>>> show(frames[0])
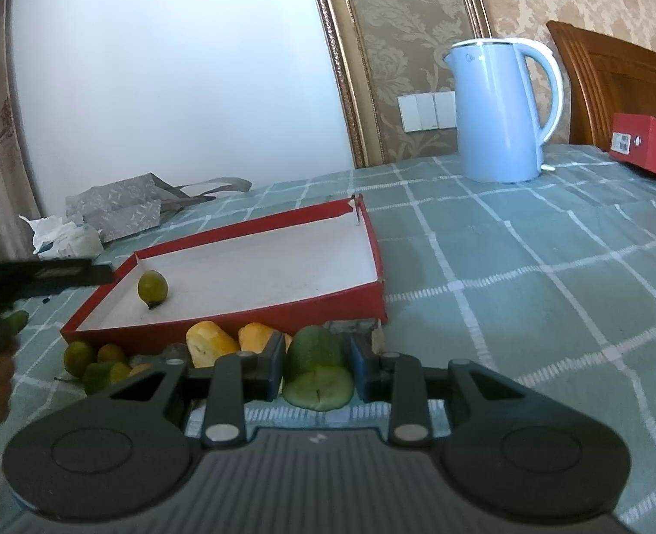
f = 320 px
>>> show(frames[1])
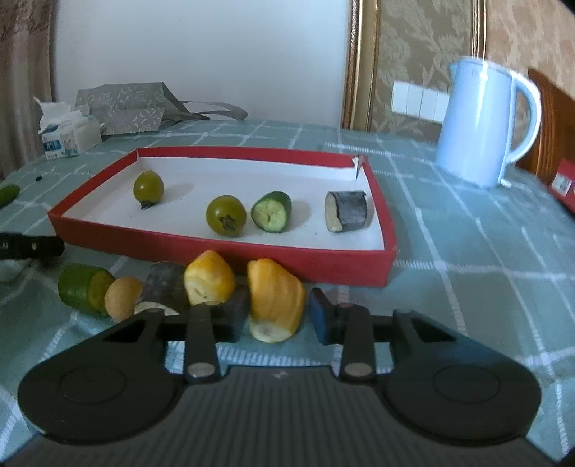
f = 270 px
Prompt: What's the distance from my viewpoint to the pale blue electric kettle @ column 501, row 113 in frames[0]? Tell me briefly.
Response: I'd estimate 397 mm.

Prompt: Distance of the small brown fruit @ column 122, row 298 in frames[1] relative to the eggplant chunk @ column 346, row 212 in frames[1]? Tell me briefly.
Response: Roughly 180 mm in a straight line.

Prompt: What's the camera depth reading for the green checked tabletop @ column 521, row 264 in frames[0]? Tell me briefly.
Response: It's roughly 245 mm from the lens.

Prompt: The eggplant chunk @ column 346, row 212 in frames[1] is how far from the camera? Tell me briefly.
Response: 219 mm from the camera.

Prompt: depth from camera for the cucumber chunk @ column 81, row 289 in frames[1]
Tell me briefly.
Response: It's about 132 mm away.

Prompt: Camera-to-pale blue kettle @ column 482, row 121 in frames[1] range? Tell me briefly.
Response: Estimated at 343 mm.

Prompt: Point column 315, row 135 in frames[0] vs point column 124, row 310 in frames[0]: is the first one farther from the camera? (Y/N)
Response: Y

